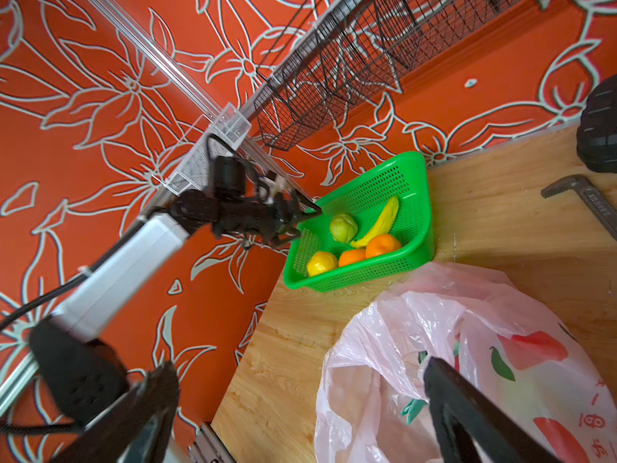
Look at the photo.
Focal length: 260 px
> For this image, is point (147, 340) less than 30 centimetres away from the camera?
no
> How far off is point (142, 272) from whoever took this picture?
0.369 metres
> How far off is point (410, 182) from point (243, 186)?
0.381 metres
